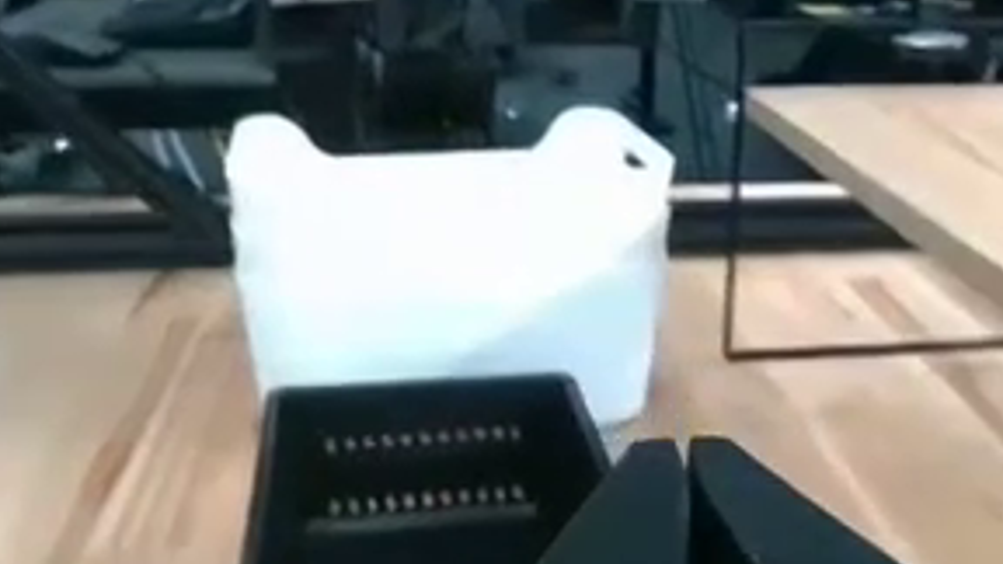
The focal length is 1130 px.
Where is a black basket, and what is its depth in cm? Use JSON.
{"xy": [430, 478], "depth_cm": 43.0}
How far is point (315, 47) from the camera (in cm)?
55.0
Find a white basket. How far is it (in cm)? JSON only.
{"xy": [437, 266], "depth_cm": 49.8}
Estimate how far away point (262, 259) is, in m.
0.48
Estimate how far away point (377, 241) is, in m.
0.49
